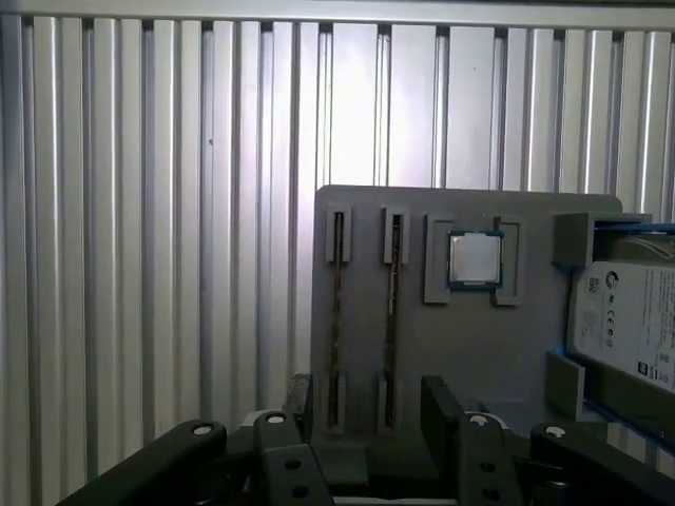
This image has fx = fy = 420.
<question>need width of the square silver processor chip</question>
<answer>3.4 cm</answer>
